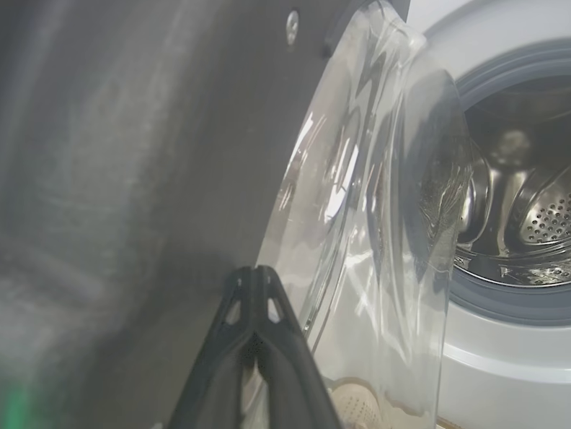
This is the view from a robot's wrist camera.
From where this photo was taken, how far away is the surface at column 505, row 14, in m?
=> 0.332
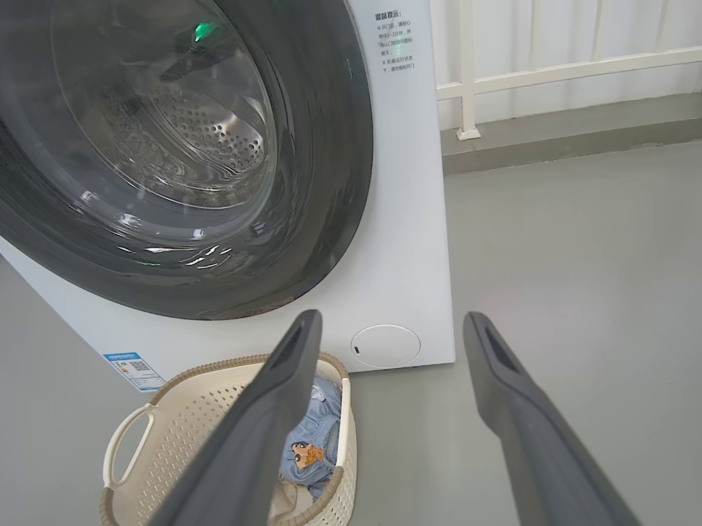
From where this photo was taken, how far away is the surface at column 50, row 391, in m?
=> 0.724
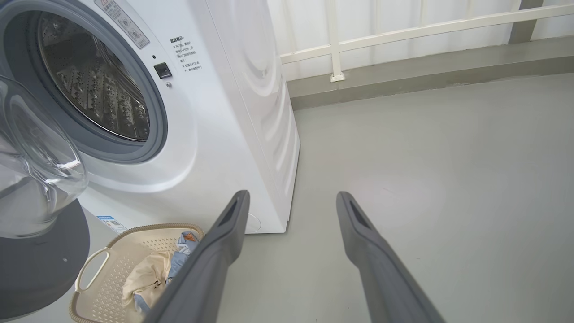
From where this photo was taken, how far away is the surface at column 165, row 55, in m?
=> 0.301
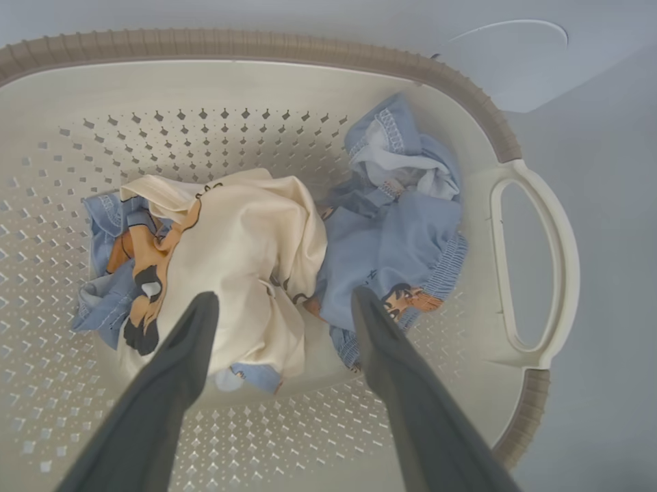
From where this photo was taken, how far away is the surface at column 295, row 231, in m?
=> 0.169
